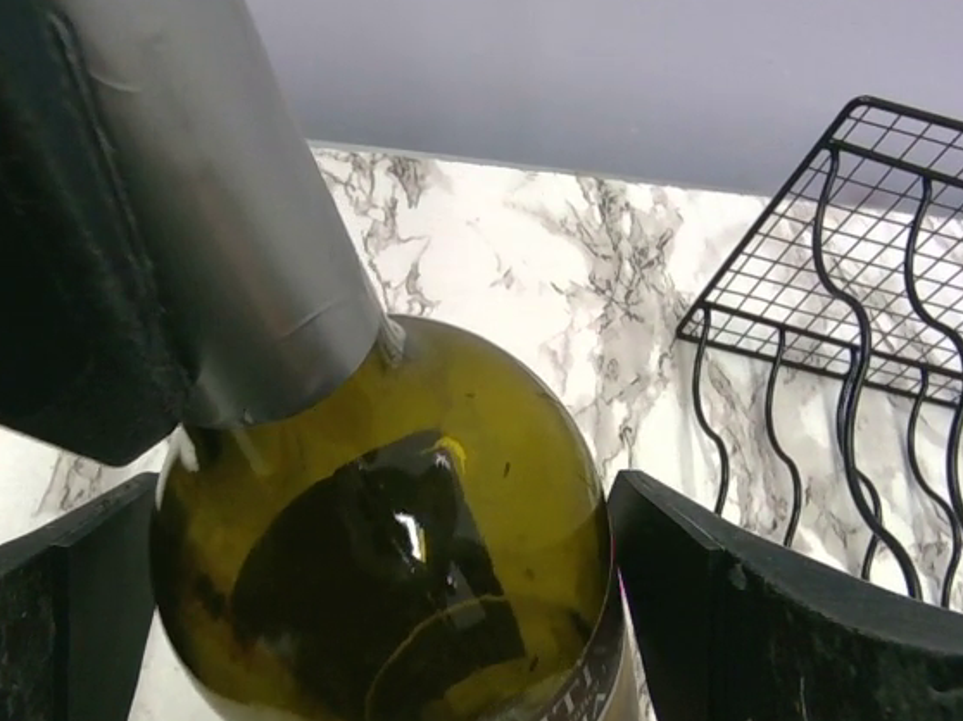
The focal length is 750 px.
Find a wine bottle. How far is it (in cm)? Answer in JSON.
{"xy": [382, 547], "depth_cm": 9.4}
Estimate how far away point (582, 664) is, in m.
0.109
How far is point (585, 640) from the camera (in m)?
0.109
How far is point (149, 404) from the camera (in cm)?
7.1
